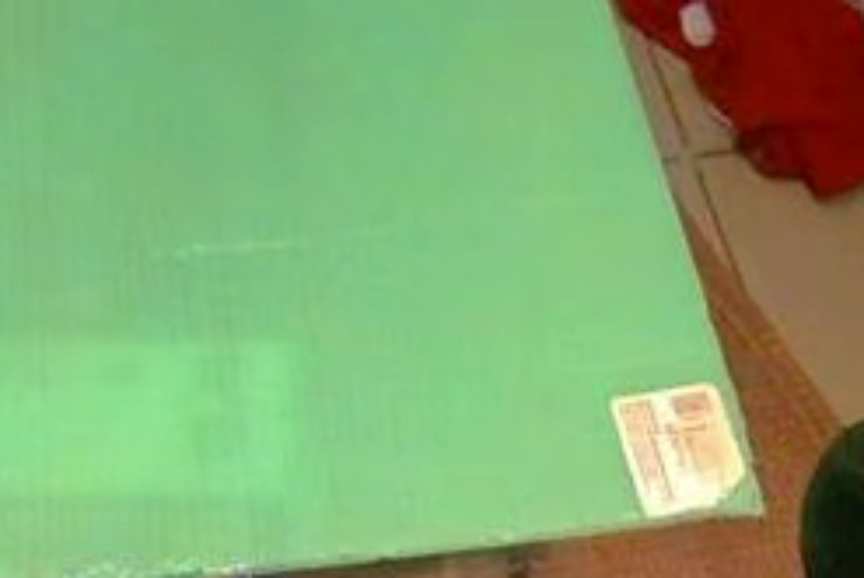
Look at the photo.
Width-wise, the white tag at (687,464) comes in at 1 inch.
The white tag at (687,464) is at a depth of 12 inches.
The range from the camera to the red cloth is 38 inches.
